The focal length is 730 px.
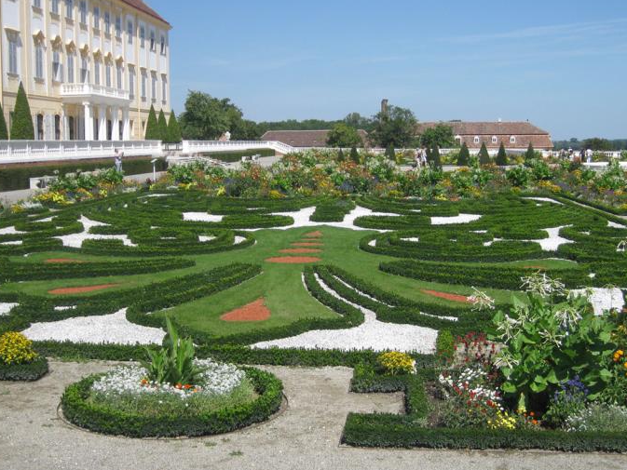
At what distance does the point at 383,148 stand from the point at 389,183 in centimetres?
4163

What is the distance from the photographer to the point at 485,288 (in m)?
13.6

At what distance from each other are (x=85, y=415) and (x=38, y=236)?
11.7 m

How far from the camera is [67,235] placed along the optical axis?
62.0 feet

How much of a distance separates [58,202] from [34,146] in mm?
9499

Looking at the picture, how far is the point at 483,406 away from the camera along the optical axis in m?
7.45

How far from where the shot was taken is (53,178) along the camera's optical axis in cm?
2788

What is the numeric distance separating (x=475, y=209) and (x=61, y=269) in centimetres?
1377

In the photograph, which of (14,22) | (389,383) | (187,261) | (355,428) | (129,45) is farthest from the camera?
(129,45)

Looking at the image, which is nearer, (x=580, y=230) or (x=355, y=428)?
(x=355, y=428)

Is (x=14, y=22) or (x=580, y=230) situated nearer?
(x=580, y=230)

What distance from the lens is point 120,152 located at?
3745 centimetres

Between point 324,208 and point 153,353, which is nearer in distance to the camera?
point 153,353

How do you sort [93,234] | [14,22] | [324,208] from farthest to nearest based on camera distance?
[14,22] > [324,208] > [93,234]

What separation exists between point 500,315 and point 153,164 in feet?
112

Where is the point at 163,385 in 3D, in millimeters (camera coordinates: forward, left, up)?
(7851, 1606, -1616)

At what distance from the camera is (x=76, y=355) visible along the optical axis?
32.4ft

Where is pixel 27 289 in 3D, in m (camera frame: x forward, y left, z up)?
(13.44, 5.23, -1.00)

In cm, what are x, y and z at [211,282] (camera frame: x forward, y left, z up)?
(1352, 188, -88)

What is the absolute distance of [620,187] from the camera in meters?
28.0

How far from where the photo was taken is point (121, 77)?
55.4 m

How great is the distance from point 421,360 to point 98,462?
4.42 metres

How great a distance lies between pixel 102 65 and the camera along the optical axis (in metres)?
51.8
